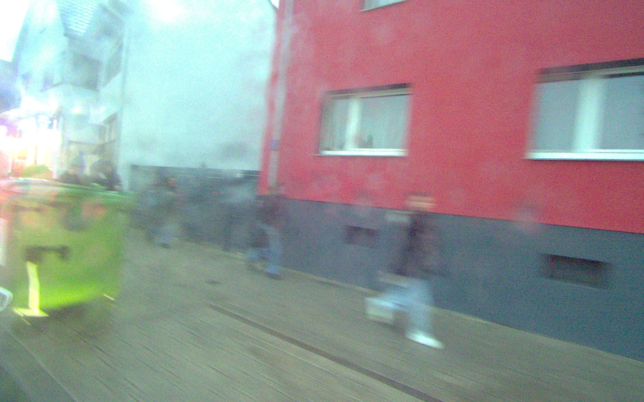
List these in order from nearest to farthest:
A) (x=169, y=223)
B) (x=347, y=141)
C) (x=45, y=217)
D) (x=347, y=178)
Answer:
(x=45, y=217)
(x=347, y=178)
(x=347, y=141)
(x=169, y=223)

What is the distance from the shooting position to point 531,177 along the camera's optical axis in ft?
14.9

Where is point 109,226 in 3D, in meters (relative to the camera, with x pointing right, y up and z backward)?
(-2.17, -0.16, -3.36)

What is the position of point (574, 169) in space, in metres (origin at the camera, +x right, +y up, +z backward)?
(3.26, 0.50, -4.29)

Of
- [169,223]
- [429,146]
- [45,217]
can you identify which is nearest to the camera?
[45,217]

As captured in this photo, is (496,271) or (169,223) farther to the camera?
(169,223)

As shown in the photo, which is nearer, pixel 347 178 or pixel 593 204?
pixel 593 204

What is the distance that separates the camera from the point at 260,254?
610 centimetres

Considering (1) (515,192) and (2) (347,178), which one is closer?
(1) (515,192)

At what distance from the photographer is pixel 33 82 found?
52.4 feet

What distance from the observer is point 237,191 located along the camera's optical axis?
768 centimetres

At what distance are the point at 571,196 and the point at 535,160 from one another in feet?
2.03

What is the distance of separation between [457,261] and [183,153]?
9.94m

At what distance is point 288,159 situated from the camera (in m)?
6.81

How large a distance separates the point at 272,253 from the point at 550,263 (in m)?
4.23

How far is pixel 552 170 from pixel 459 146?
123 centimetres

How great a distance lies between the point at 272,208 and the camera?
5.85 meters

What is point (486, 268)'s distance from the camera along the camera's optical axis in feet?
15.8

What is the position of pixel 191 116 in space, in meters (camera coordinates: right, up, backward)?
(-4.67, 3.17, -11.67)

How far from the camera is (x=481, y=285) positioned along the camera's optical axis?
4.79 metres

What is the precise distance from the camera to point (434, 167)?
17.1 ft

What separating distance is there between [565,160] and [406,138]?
2.48 meters

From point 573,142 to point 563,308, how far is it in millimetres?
2238
